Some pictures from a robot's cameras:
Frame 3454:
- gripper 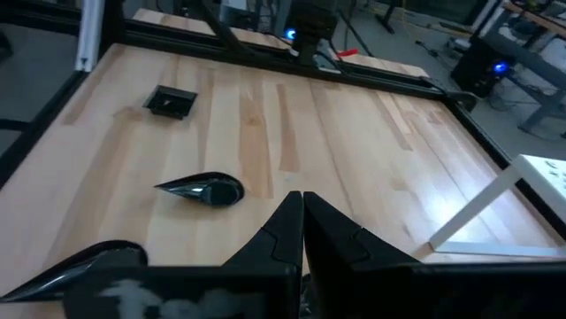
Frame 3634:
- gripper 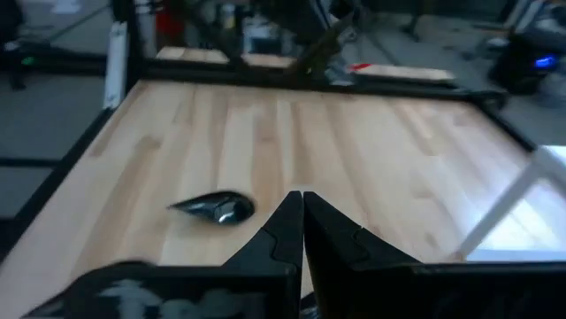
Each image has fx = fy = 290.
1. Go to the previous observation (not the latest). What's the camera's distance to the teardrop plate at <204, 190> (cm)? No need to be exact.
The depth is 32cm.
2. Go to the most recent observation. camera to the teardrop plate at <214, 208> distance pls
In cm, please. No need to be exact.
It's roughly 32cm from the lens.
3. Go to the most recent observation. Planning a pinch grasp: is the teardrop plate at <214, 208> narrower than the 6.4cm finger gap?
yes
